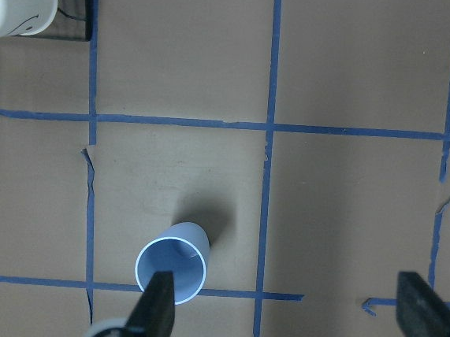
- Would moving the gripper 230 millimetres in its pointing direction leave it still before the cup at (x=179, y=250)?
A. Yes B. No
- A.
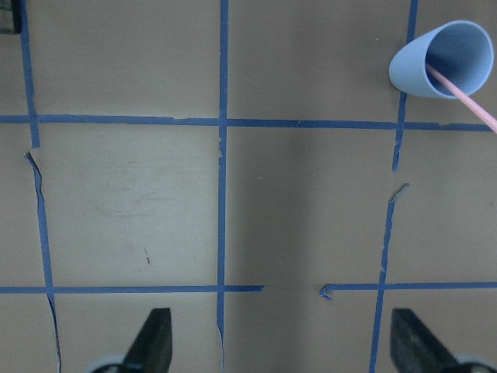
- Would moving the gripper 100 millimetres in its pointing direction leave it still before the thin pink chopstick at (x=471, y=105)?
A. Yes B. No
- A.
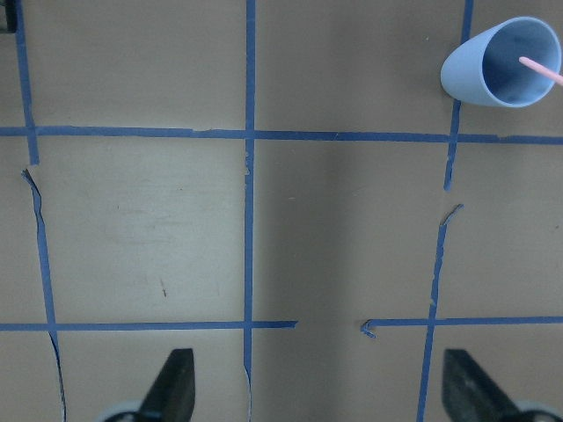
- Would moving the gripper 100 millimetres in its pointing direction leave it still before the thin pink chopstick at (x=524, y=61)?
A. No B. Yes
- B.
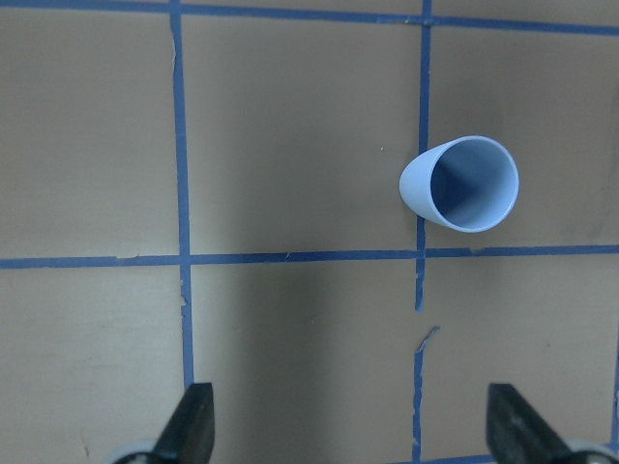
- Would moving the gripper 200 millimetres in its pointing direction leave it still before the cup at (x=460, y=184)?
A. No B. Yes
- B.
